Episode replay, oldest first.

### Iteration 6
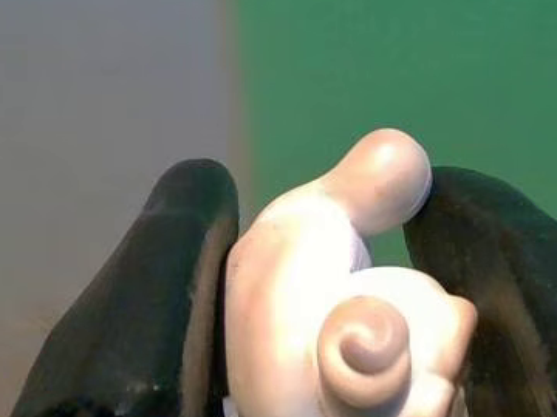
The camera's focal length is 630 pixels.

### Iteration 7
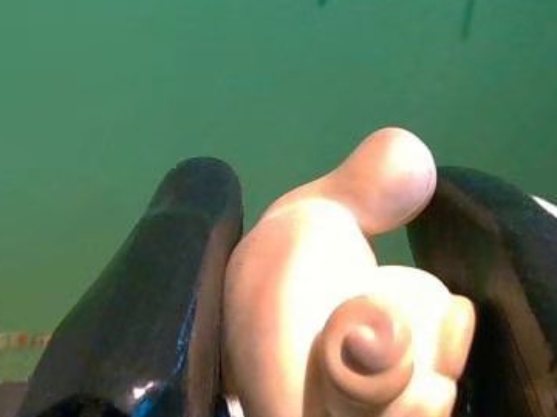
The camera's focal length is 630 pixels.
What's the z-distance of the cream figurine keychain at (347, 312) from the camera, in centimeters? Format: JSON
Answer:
{"result_cm": 7.0}
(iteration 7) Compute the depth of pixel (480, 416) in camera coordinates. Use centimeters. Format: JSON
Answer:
{"result_cm": 7.6}
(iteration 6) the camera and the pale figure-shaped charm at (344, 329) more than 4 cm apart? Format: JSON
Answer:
{"result": true}
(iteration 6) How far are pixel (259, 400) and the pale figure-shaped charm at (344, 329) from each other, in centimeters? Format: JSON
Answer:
{"result_cm": 1.3}
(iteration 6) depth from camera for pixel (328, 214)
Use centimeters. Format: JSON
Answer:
{"result_cm": 8.5}
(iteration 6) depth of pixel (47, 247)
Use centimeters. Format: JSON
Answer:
{"result_cm": 38.4}
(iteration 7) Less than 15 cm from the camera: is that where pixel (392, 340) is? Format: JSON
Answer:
{"result": true}
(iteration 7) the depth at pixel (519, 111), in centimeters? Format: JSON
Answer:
{"result_cm": 40.5}
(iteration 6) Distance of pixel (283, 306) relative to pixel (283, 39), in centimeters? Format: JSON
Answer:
{"result_cm": 22.8}
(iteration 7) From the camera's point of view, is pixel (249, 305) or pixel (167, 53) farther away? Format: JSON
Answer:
{"result": "pixel (167, 53)"}
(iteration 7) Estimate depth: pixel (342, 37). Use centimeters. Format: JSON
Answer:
{"result_cm": 31.7}
